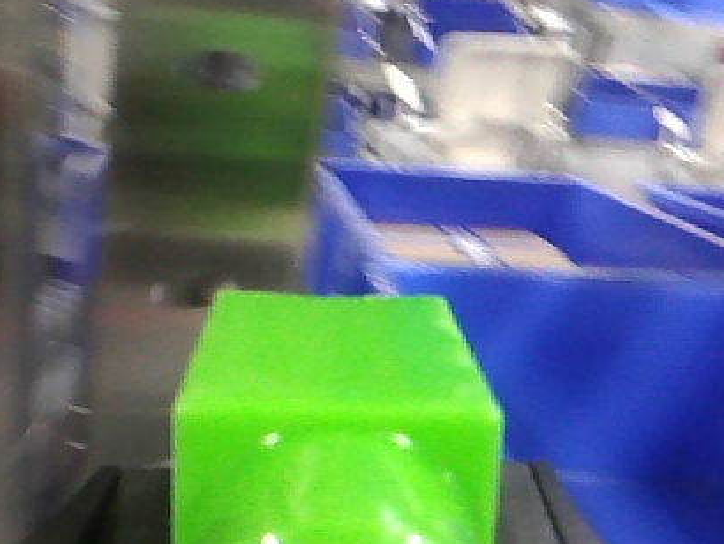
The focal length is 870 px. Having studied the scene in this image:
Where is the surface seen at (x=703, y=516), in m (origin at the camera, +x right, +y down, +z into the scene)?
(0.239, 0.172, 0.630)

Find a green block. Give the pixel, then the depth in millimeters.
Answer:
[338,421], 88 millimeters

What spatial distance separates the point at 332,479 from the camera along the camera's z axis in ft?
0.27

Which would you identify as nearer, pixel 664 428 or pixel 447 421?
pixel 447 421

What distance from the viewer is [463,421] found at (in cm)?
8.9

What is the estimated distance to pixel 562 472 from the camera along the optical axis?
661 millimetres

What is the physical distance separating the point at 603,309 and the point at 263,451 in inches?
22.14

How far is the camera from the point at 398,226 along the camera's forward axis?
101.8 cm

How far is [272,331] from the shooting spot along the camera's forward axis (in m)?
0.10

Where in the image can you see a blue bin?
(717,474)

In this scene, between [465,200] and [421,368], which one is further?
[465,200]

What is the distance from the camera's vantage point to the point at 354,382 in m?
0.09

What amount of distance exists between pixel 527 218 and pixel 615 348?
17.12 inches

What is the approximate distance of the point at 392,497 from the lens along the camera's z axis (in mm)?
82

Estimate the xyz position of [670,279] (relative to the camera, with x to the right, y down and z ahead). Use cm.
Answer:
(21.8, 0.6, 63.4)

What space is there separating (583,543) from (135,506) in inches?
2.04

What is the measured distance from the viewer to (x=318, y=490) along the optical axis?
0.270ft

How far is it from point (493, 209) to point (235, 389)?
0.97 m

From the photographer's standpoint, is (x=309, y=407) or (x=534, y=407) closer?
(x=309, y=407)
